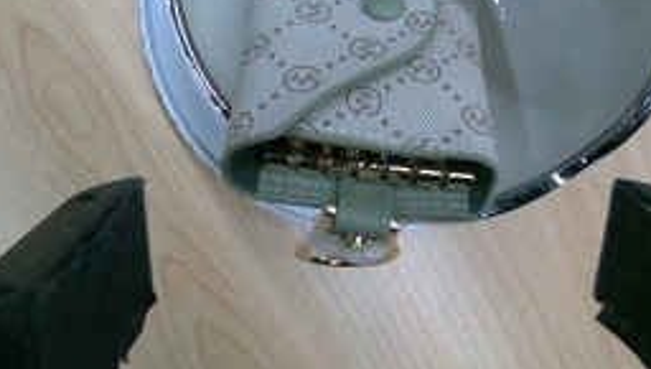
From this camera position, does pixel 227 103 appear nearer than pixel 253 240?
Yes

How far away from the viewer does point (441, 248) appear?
233 mm

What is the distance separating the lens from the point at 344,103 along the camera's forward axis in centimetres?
12.5

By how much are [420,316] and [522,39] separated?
0.122m

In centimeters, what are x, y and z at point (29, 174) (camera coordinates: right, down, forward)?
(-10.7, -0.4, 19.9)

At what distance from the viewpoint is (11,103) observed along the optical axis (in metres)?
0.195

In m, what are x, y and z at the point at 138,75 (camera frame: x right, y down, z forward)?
(-0.069, -0.040, 0.203)

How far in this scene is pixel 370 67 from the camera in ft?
0.405

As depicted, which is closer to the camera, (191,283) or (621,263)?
(621,263)

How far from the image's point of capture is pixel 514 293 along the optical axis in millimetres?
242

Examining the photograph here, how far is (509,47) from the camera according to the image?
0.557 ft

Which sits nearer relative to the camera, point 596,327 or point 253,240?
point 253,240

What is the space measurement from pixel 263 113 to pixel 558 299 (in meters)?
0.186

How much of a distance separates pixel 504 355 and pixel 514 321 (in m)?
0.015

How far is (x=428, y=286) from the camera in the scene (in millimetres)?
233

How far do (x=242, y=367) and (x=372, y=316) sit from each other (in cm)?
5.6

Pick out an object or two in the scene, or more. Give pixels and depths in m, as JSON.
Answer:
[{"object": "round white bowl", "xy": [603, 19], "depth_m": 0.144}, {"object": "key case", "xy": [354, 57], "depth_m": 0.126}]

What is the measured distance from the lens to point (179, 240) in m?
0.212
